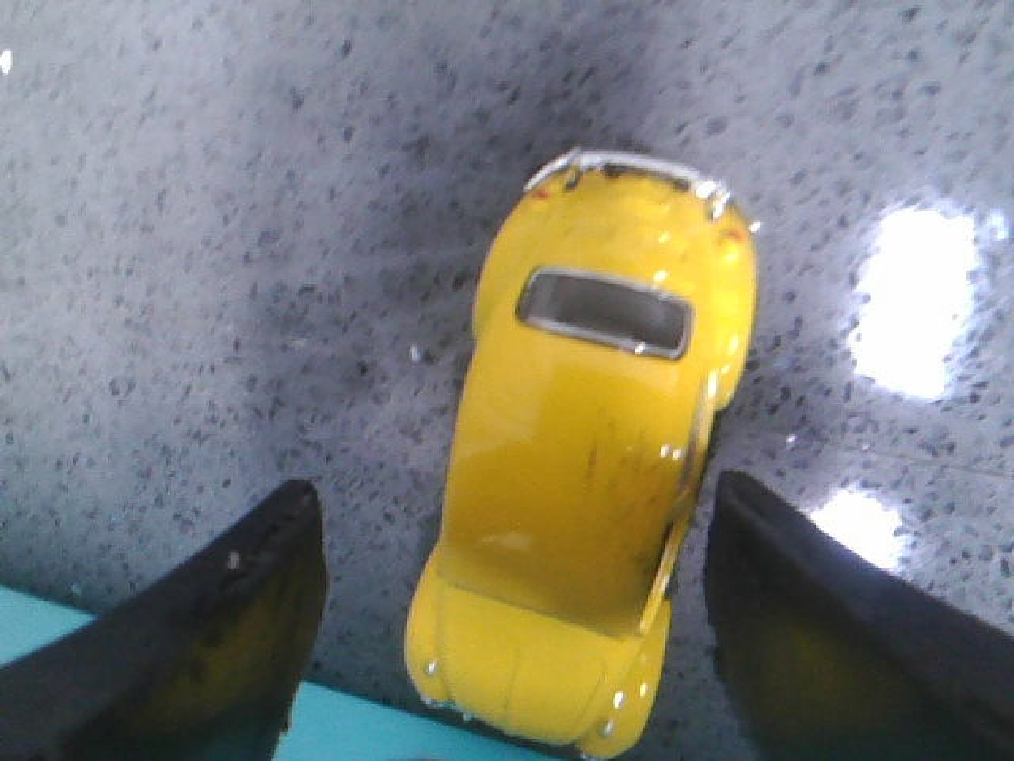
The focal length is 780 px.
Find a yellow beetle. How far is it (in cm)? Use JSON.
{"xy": [613, 316], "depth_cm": 10.8}
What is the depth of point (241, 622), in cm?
8.1
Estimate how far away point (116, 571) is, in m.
0.180
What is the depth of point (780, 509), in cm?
10.3
